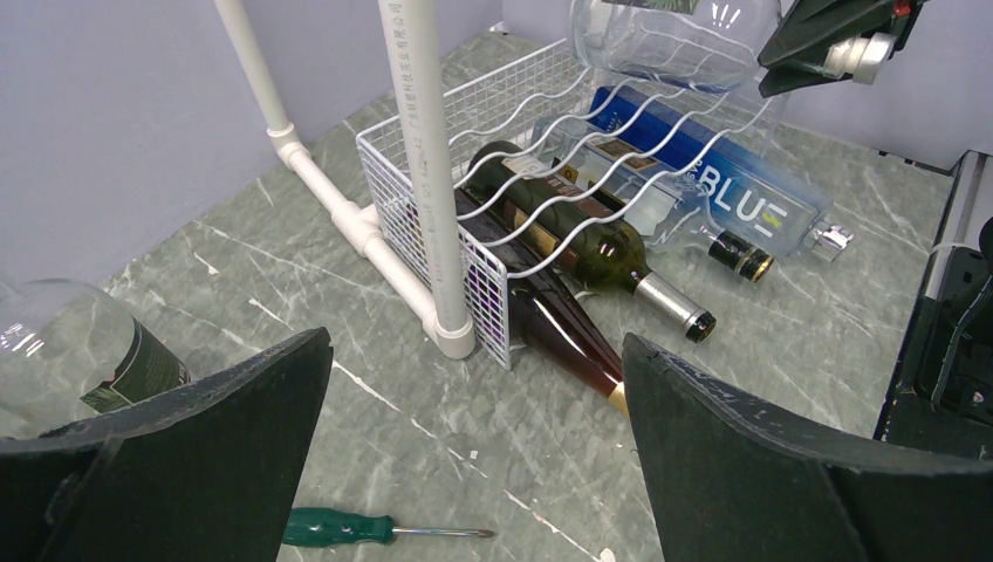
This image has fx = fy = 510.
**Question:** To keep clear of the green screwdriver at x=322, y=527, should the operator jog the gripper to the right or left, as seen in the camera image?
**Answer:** right

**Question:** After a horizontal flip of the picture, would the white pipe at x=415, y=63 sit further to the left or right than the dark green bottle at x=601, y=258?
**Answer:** right

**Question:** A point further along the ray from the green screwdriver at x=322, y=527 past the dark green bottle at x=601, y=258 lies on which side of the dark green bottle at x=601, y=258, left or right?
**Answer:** right

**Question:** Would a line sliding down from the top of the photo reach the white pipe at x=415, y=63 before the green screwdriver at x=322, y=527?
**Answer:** yes

